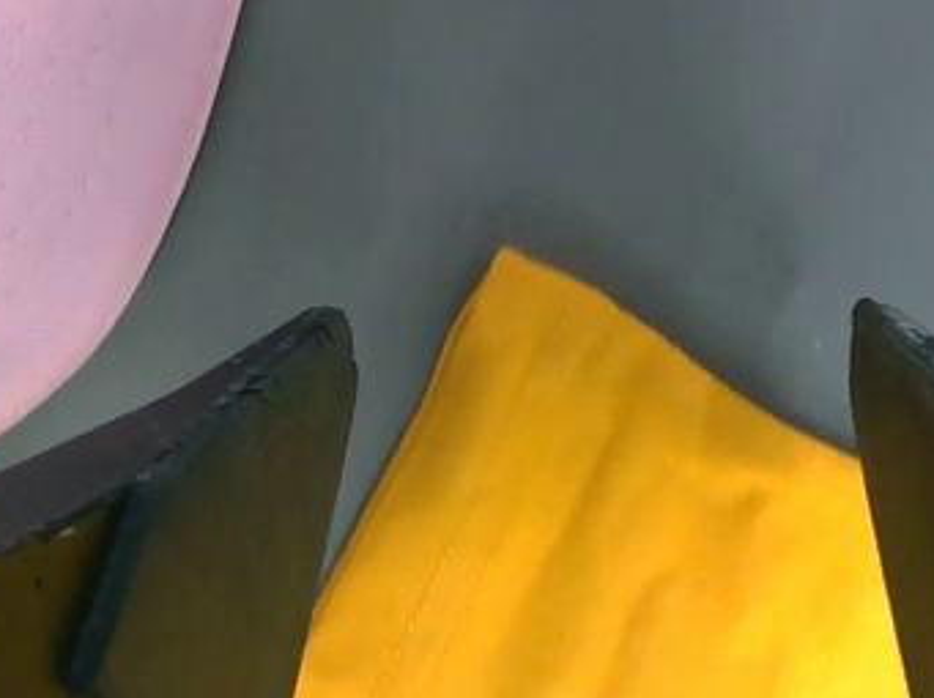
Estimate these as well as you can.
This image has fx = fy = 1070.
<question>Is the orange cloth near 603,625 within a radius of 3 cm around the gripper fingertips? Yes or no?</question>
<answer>No</answer>
